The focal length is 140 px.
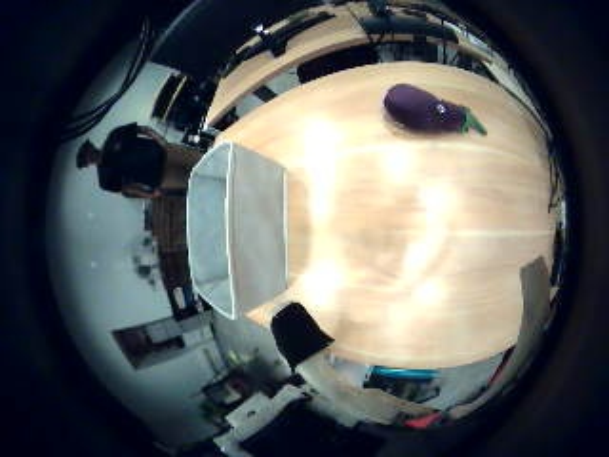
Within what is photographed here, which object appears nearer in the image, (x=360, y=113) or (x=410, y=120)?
(x=410, y=120)

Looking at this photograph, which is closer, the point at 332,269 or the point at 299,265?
the point at 332,269

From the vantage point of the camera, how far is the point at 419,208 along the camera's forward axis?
0.21m

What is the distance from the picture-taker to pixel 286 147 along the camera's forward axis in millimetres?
353

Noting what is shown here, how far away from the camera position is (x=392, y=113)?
0.18 metres

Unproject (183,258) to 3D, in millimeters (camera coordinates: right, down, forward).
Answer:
(-1769, 491, 1715)

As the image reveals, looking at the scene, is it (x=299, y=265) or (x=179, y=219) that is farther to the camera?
(x=179, y=219)

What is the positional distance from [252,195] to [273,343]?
1971 millimetres

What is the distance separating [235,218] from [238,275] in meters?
0.10

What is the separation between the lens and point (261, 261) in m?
0.28

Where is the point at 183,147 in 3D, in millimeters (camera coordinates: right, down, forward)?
(-1100, -714, 970)

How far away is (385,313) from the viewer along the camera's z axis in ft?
0.76

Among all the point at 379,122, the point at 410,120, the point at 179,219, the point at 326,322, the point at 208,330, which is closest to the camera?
the point at 410,120

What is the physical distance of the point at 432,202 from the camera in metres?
0.19

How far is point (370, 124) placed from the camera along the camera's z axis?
24.3 cm

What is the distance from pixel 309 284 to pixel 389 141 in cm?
34.9

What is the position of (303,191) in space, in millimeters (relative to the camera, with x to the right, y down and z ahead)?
(1, -77, 328)

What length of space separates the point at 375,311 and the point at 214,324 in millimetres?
3500

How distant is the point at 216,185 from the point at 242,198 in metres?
0.24

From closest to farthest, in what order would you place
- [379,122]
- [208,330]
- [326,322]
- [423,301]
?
[423,301] < [379,122] < [326,322] < [208,330]

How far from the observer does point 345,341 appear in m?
0.27

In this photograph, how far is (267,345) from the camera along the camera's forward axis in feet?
4.96

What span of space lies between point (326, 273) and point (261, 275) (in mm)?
136
